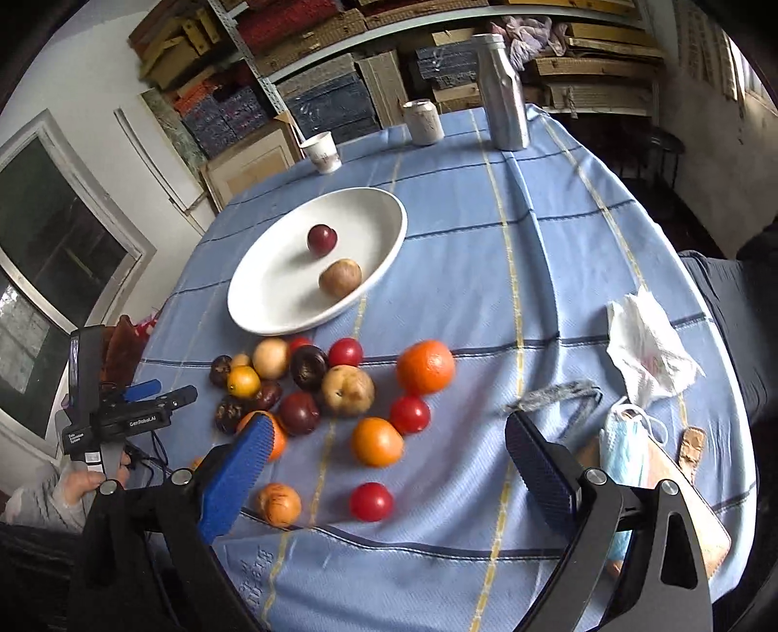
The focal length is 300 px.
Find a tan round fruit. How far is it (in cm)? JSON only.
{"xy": [339, 277], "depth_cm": 28.7}
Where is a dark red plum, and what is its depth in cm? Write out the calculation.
Location: (322, 239)
Endpoints: (310, 250), (332, 228)
Size in the image = sqrt((332 - 310)^2 + (250 - 228)^2) = 31 px
Actual size ≈ 3.9 cm
Distance = focal length * actual size / size in the image = 300 * 3.9 / 31 = 37.7 cm
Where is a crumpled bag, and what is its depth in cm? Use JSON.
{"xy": [647, 350], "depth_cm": 17.4}
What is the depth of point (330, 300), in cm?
32.4
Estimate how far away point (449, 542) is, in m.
0.163
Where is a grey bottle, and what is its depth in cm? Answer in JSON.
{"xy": [501, 93], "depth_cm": 32.7}
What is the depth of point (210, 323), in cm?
41.6
